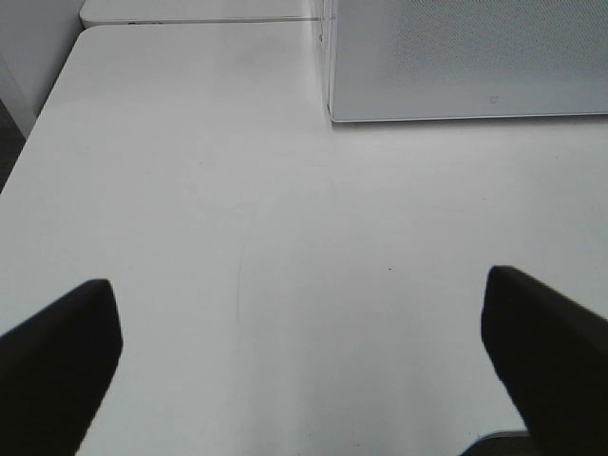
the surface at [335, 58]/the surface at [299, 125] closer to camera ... The surface at [335, 58]
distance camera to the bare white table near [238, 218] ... 45.3 cm
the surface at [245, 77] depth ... 60.3 cm
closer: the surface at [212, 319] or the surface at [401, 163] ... The surface at [212, 319]
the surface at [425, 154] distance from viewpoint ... 50.4 cm
